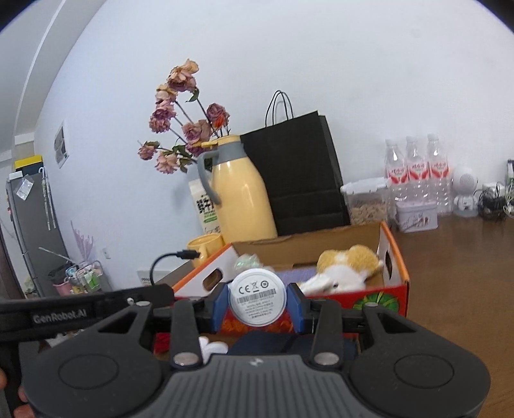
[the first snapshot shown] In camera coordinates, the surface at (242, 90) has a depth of 27.4 inches.
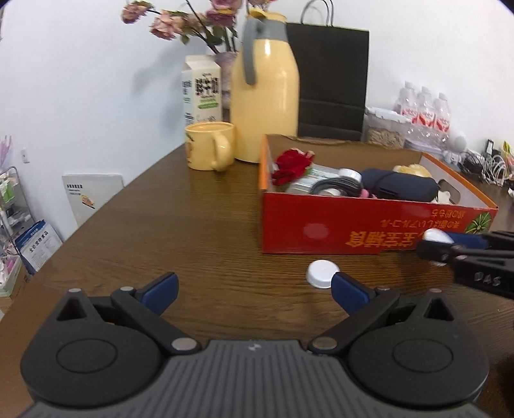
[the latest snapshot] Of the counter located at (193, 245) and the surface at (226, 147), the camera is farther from the surface at (226, 147).
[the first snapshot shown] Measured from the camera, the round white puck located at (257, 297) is 5.2 inches away.
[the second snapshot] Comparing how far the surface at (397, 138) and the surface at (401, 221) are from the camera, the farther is the surface at (397, 138).
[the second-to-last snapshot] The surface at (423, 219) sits 18.3 inches from the camera.
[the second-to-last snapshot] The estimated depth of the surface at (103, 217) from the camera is 53.9 inches.
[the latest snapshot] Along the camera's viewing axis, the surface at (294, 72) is 15.9 inches out.
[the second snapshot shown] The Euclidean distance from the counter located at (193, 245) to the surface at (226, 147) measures 7.5 inches.
